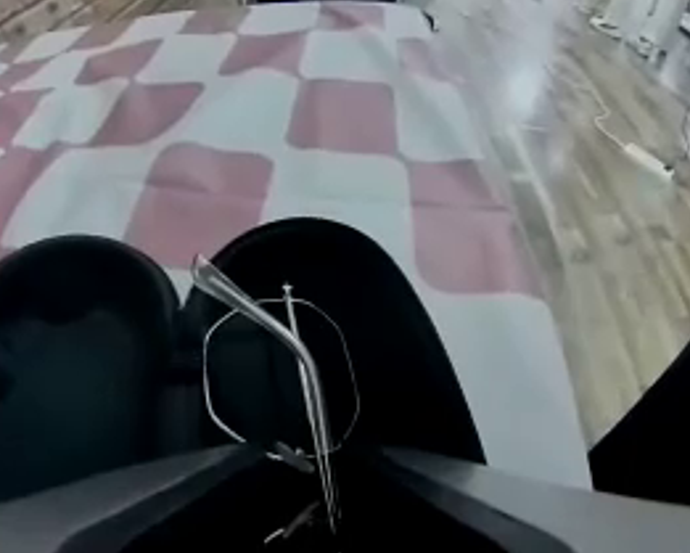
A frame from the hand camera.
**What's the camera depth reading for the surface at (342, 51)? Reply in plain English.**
28.3 centimetres from the camera.

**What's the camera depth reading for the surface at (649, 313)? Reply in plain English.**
99.0 centimetres from the camera.

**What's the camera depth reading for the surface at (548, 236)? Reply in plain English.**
115.4 centimetres from the camera.

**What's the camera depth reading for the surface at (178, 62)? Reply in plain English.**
27.7 centimetres from the camera.

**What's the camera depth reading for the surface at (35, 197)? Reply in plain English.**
18.0 centimetres from the camera.

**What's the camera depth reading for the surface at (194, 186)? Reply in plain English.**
18.8 centimetres from the camera.

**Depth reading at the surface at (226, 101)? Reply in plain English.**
That's 23.8 centimetres.

